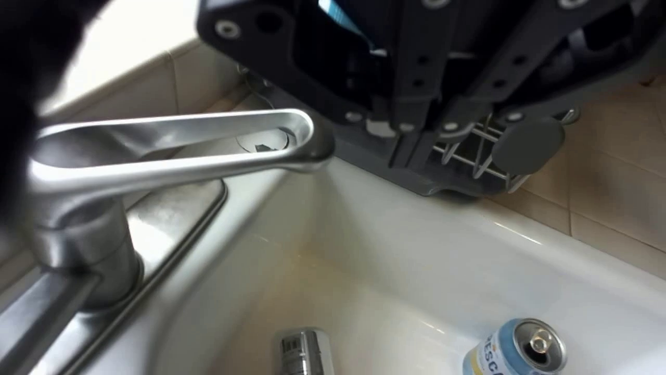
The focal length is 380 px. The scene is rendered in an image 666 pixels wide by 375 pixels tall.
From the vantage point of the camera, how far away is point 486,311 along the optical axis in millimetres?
325

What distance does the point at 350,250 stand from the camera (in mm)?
333

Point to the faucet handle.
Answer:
(307, 138)

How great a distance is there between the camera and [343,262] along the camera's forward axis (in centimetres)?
33.0

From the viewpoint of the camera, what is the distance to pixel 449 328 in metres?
0.319

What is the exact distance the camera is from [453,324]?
320 millimetres

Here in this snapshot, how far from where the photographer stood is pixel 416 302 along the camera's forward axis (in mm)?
323
